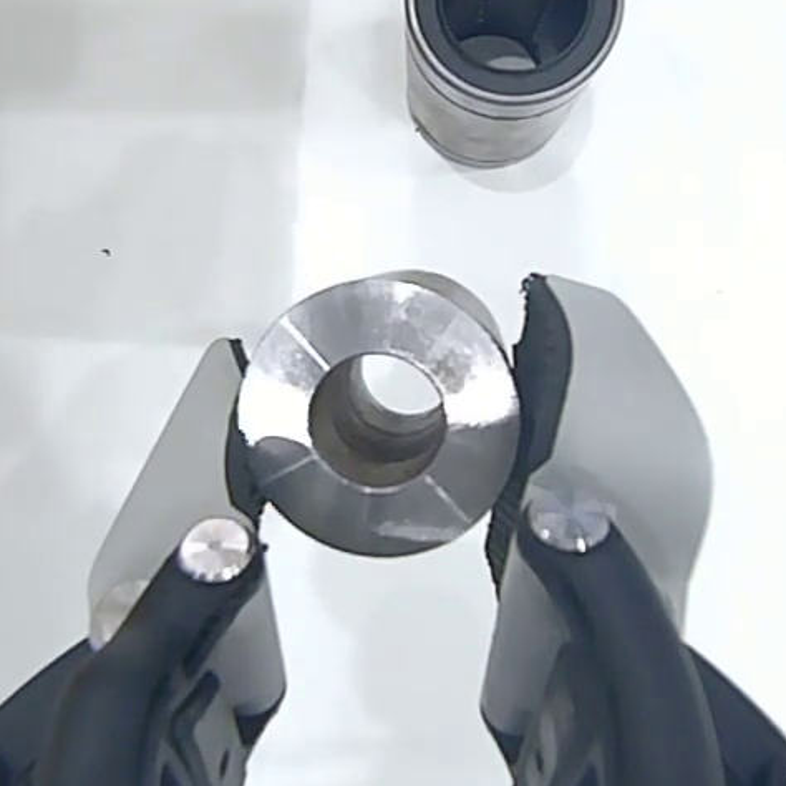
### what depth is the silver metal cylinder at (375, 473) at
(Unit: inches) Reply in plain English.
The distance between the lens and the silver metal cylinder at (375, 473) is 4.1 inches.

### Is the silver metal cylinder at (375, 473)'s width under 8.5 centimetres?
yes

